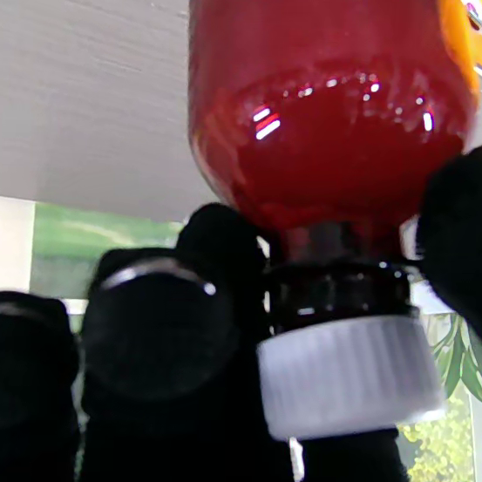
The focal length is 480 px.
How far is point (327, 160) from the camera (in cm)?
8.0
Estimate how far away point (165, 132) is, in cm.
27.6
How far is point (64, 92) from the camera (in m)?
0.236
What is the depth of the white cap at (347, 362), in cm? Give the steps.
Physical span ≈ 1.7 cm
Edge pixels: (341, 320), (358, 432)
Apparent span = √((358 − 341)² + (432 − 320)²) = 113 px
Depth = focal length × physical span ÷ apparent span = 480 × 1.7 ÷ 113 = 7.2 cm
